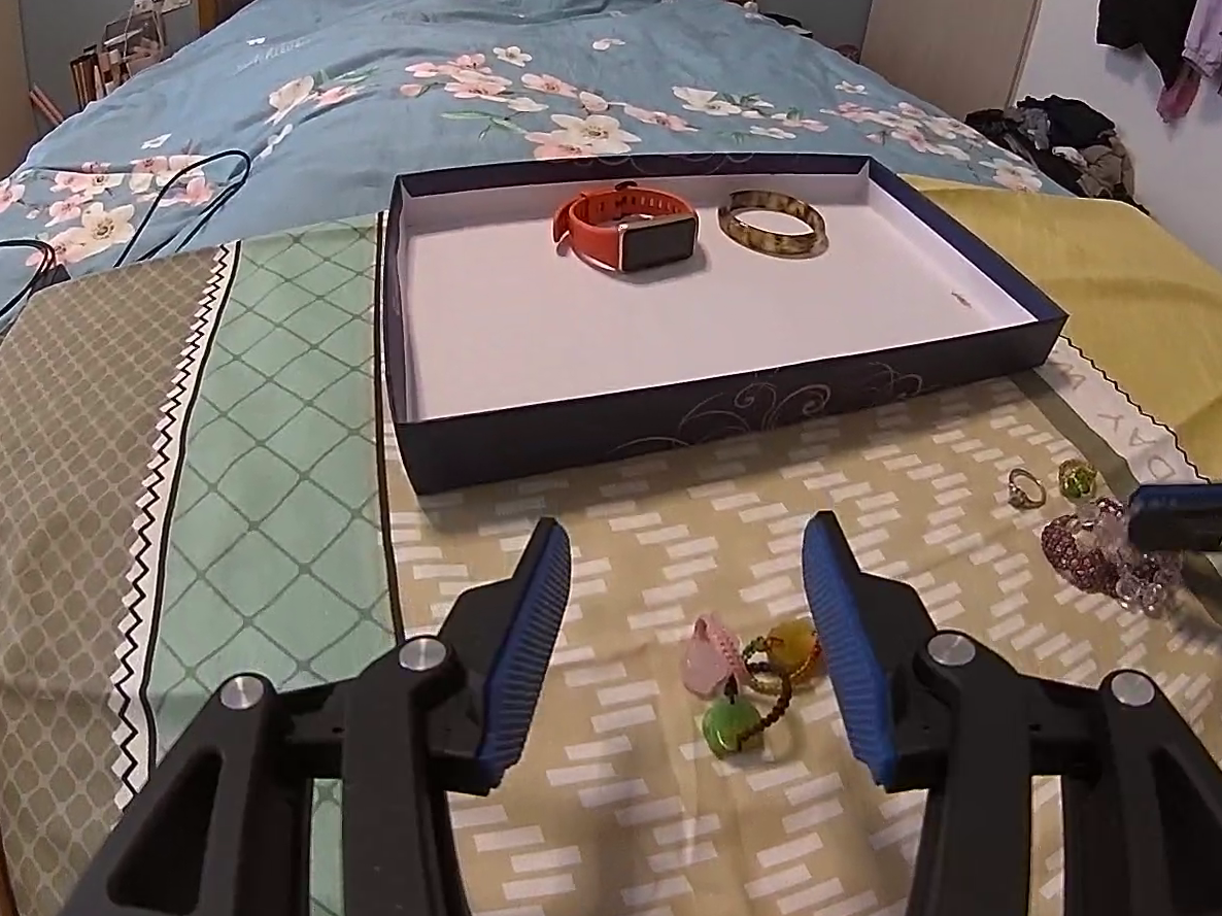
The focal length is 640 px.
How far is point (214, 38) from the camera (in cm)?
104.9
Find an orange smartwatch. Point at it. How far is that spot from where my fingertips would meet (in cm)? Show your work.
Where the fingertips would meet: at (683, 534), depth ≈ 13.1 cm
Orange smartwatch: at (628, 226), depth ≈ 28.7 cm
Forward = object depth - fingertip depth = 28.7 - 13.1 = 15.6 cm
Right of the fingertips ≈ -2.6 cm
Down from the fingertips ≈ -10.1 cm
Distance = √(forward² + right² + down²) = √(15.6² + (-2.6)² + (-10.1)²) = 18.8 cm
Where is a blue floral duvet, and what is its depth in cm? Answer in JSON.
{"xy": [471, 55], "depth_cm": 78.9}
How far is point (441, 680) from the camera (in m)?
0.070
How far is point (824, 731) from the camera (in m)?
0.148
